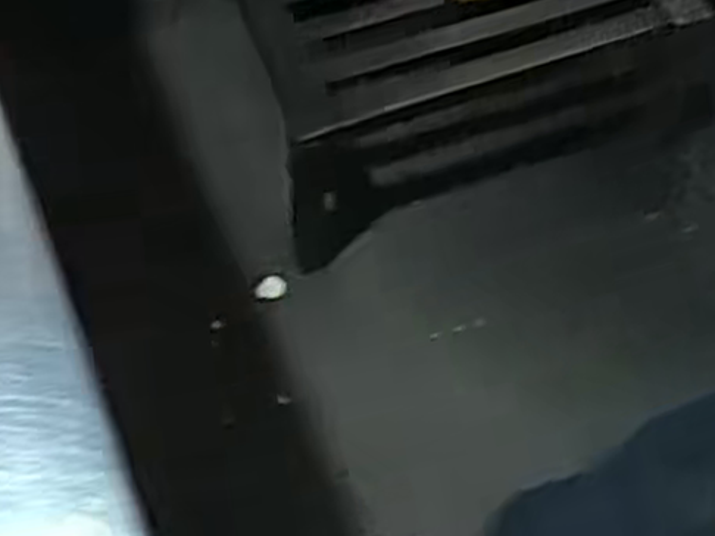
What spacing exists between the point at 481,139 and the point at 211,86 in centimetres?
33.6

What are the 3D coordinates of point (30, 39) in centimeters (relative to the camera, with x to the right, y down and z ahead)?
(-36.2, -25.2, 122.5)

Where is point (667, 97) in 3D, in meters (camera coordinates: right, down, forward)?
(0.386, -0.212, 1.387)

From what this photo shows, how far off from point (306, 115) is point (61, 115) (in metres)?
0.341

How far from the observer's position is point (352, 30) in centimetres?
116.5

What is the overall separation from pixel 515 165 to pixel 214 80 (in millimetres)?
381

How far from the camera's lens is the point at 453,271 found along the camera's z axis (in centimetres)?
133.6

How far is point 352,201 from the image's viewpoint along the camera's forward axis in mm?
1303

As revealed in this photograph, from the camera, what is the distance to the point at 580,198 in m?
1.374

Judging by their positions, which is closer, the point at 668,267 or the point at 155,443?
the point at 155,443

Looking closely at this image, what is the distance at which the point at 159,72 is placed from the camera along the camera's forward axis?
4.316 ft

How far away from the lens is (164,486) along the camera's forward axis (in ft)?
3.993

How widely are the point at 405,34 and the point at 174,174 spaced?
14.31 inches

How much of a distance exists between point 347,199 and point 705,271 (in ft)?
1.464

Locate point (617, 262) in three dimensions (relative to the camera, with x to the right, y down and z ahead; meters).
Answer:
(0.316, -0.007, 1.371)

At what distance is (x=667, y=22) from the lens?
1.174 m

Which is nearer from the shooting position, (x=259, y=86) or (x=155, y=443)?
(x=155, y=443)

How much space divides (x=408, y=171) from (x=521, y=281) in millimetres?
190

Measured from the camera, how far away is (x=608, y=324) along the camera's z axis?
1357mm

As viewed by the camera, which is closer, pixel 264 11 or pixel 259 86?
pixel 264 11

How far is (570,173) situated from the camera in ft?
4.504
